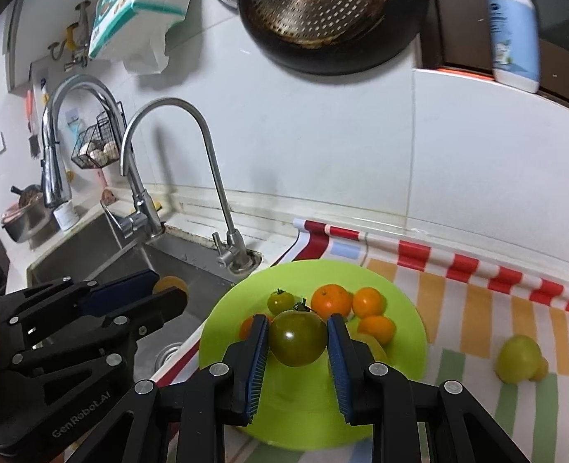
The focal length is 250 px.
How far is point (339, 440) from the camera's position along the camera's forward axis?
0.438ft

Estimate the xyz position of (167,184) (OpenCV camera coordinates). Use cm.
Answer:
(-28.4, -11.8, 56.6)

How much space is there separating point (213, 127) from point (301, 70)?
19.3 centimetres

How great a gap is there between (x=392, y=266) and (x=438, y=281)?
0.215ft

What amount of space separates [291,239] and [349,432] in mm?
293

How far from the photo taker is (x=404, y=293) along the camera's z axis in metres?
0.24

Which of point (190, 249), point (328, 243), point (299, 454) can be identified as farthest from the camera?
point (190, 249)

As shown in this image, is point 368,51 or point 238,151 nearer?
point 368,51

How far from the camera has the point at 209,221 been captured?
492 millimetres

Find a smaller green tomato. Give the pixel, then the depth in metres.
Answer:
[280,300], 0.249 metres

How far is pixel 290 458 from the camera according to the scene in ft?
0.45

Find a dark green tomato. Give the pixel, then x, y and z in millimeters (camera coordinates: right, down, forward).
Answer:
[298, 337], at (6, 45, 102)

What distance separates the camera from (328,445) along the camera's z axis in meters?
0.13

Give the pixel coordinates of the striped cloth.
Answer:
(500, 299)

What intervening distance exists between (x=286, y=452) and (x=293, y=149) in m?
0.34

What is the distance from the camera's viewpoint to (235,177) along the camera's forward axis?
0.43 metres

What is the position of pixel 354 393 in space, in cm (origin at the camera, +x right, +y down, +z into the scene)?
(2.1, 4.9, 6.4)

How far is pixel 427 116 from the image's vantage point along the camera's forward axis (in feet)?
0.72

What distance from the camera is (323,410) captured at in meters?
0.17

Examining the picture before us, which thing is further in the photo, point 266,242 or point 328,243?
point 266,242
